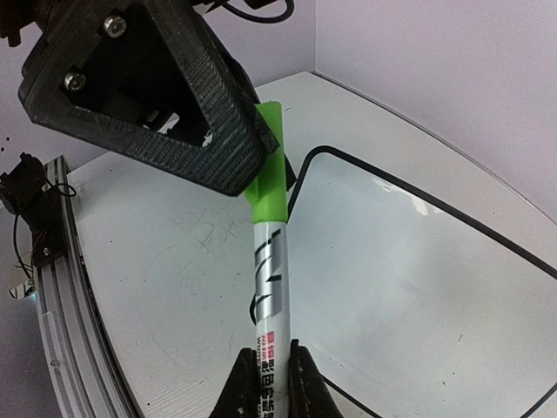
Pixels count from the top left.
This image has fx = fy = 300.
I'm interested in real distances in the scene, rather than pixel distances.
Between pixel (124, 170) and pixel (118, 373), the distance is 40.2 cm.
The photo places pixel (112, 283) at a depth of 39.0 cm.
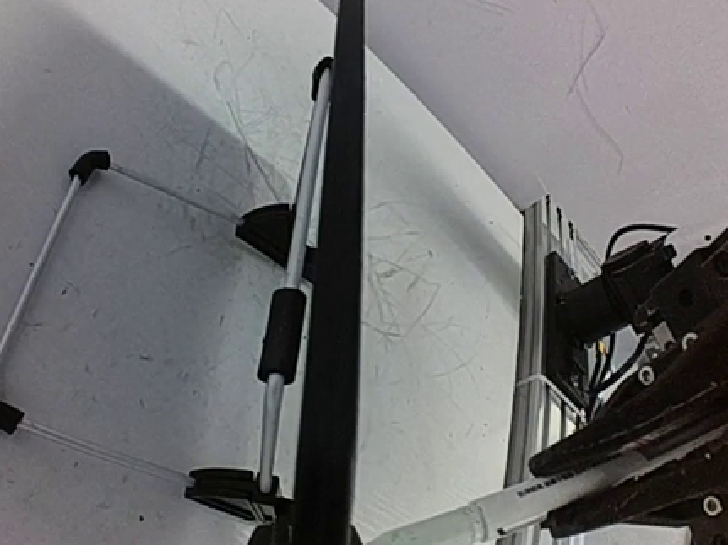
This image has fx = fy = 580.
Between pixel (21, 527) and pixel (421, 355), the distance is 29.8 cm.
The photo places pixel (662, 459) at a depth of 12.2 cm.
